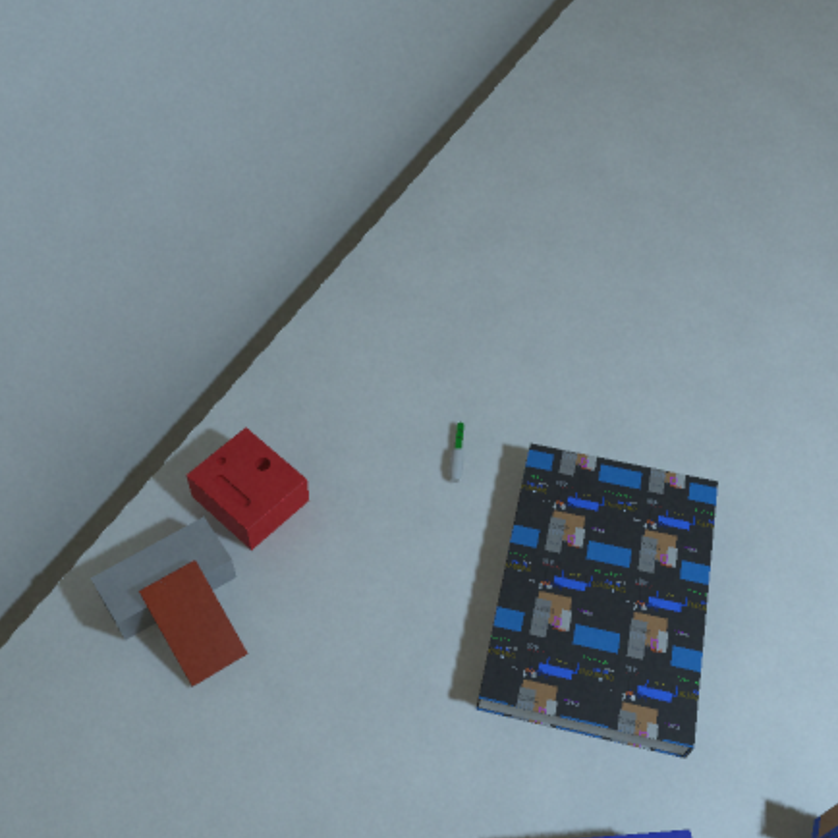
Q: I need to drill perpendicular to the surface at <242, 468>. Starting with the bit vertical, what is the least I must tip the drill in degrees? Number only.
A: 0
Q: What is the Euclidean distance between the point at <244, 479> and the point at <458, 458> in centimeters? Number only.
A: 18.1
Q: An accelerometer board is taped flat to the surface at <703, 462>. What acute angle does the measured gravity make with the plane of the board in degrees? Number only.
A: 90
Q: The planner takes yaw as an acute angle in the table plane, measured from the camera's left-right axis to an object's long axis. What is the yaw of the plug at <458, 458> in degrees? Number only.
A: 84
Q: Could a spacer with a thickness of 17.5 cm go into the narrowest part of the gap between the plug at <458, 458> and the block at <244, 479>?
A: no
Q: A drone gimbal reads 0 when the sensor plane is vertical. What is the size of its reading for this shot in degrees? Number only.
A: 56
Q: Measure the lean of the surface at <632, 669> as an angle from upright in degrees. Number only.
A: 90
